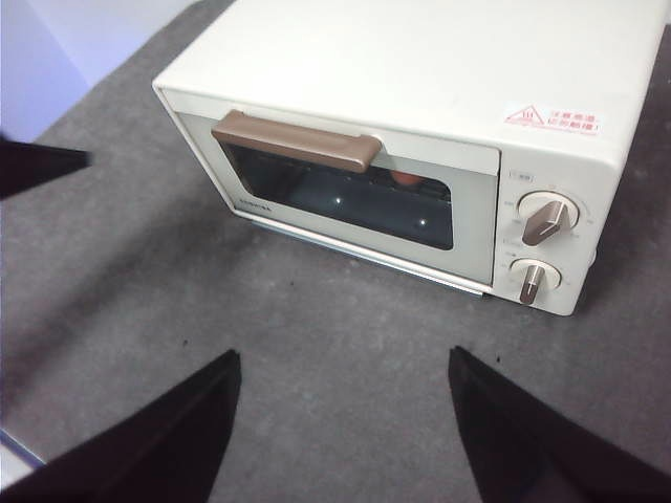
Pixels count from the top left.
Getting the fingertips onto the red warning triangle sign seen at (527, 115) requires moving 10.9 cm to the right, 4.5 cm up and 18.7 cm forward.
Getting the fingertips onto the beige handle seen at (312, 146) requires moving 2.2 cm to the left, 2.1 cm up and 22.9 cm forward.
